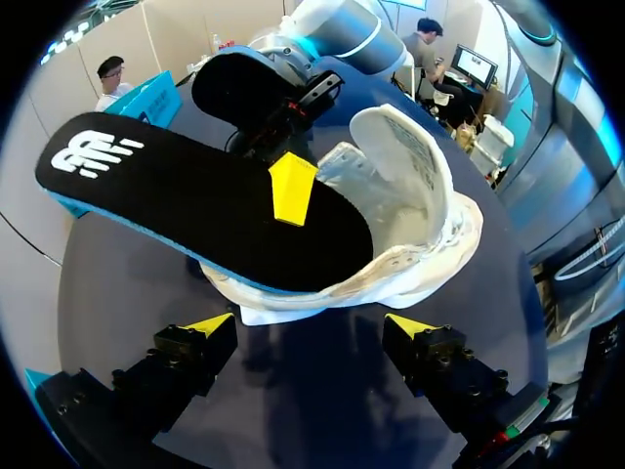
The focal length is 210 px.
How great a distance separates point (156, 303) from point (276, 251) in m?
0.207

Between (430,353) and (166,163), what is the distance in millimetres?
139

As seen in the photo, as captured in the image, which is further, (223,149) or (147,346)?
(223,149)

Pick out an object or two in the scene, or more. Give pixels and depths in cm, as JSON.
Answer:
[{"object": "raised tongue", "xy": [400, 147], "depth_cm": 10.1}]

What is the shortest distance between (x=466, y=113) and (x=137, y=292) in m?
2.474

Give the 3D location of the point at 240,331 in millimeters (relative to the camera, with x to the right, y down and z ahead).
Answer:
(-70, 92, 183)

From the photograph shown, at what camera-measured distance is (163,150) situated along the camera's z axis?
0.074 metres

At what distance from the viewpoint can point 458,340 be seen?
0.208 ft

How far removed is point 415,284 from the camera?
15.4cm

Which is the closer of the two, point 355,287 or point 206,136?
point 355,287

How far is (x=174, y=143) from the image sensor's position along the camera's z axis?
0.078m

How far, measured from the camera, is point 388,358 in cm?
16.8

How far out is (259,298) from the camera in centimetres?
11.7

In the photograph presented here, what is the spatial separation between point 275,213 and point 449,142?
414 millimetres

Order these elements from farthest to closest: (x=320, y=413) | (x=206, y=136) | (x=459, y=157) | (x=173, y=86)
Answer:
(x=173, y=86), (x=206, y=136), (x=459, y=157), (x=320, y=413)

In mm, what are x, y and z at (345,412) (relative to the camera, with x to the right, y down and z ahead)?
(33, 167, 144)

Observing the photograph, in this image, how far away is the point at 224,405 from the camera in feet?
0.476

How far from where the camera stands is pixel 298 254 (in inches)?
4.40
